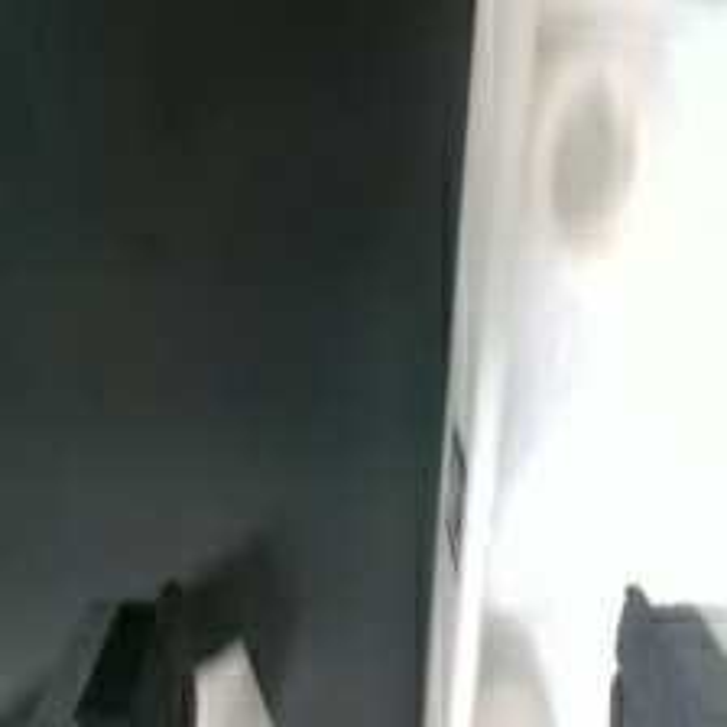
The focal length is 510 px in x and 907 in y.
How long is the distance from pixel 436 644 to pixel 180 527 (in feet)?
0.283

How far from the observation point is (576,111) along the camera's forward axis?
142 millimetres

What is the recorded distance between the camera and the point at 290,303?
149 mm

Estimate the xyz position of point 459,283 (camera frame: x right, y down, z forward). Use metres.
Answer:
(0.027, -0.012, 0.150)

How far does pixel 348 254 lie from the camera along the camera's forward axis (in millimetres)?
147

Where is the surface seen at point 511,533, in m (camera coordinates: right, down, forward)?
(0.046, 0.032, 0.166)

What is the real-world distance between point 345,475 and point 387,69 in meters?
0.069

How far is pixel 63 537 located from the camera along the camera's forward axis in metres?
0.160

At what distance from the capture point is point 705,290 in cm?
15.2

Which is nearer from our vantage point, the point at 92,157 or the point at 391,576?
the point at 92,157

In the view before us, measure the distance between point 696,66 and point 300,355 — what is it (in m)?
0.119

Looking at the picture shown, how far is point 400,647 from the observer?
6.80 inches

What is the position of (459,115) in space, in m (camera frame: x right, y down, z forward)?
(0.025, -0.038, 0.141)

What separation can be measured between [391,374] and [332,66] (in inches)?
2.07

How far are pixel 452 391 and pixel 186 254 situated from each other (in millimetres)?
81

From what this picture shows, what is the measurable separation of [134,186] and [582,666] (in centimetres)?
16.6

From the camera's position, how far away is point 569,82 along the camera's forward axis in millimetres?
140

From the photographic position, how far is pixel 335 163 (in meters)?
0.143

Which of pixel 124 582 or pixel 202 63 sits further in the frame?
pixel 124 582

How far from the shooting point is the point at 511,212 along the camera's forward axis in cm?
14.7
